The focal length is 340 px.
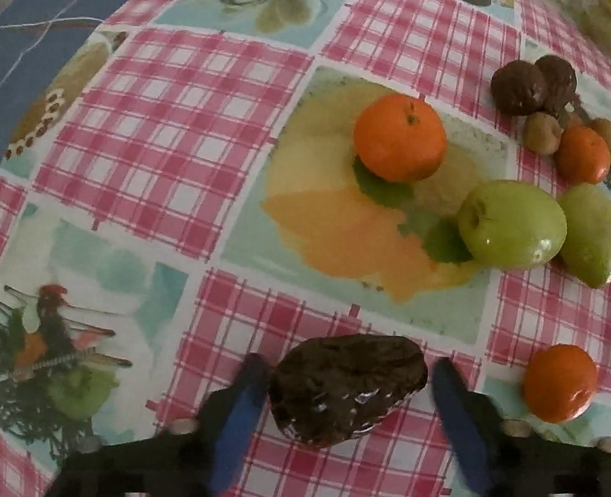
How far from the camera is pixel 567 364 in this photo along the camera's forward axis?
10.0cm

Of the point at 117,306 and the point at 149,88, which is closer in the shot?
the point at 117,306

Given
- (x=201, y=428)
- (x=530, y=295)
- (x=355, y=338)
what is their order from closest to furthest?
(x=201, y=428), (x=355, y=338), (x=530, y=295)

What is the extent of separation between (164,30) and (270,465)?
9.44 inches

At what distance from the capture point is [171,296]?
5.03 inches

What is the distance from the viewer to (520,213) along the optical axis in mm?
109

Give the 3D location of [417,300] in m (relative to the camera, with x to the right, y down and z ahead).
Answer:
(0.045, 0.021, 0.132)

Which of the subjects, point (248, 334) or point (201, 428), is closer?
point (201, 428)

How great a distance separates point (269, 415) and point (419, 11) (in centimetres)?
25.4

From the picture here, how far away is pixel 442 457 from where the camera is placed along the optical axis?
0.112 m

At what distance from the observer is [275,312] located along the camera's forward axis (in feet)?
0.420

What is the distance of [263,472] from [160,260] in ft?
0.305

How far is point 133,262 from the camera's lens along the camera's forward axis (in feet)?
0.429

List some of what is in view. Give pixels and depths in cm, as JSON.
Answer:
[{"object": "checked tablecloth", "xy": [164, 115], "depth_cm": 15.1}, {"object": "tangerine", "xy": [558, 383], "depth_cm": 9.8}]

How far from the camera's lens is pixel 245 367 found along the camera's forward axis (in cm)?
10.3

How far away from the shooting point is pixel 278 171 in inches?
5.68

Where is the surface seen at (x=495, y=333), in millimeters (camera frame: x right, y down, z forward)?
(83, 37, 129)

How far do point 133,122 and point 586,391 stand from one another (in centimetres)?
24.3
